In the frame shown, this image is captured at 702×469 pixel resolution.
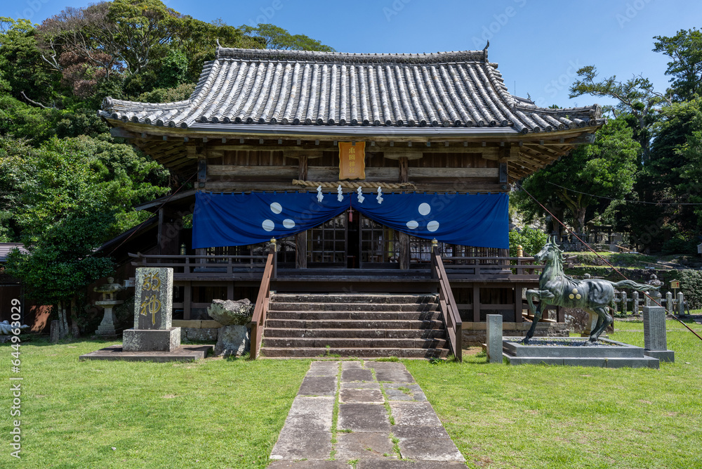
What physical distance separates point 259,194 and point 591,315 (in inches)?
370

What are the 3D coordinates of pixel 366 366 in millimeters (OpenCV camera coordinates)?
(281, 2459, 8086)

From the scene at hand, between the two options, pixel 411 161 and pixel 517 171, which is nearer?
pixel 411 161

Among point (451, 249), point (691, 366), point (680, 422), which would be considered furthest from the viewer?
point (451, 249)

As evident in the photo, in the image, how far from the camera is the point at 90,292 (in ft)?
46.6

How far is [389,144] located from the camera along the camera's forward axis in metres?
12.5

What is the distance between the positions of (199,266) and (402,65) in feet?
35.7

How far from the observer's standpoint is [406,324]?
993cm

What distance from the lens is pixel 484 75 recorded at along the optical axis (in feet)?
51.6

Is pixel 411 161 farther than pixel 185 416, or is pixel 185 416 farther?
pixel 411 161

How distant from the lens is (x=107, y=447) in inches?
171

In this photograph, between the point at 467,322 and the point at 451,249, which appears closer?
the point at 467,322

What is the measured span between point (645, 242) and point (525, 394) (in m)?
40.5

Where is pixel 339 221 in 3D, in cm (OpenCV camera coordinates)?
(-37, -43, 1395)

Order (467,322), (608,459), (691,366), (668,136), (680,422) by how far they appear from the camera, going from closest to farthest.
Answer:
(608,459) → (680,422) → (691,366) → (467,322) → (668,136)

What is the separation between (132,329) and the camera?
9367 millimetres

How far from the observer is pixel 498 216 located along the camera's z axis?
1249 centimetres

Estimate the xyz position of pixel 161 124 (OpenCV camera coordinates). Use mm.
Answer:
(-4697, -2737, 10773)

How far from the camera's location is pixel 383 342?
369 inches

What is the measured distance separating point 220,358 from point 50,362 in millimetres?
3391

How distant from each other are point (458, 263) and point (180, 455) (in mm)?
10511

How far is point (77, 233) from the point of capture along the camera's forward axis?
1245cm

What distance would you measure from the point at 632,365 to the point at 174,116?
40.0 ft
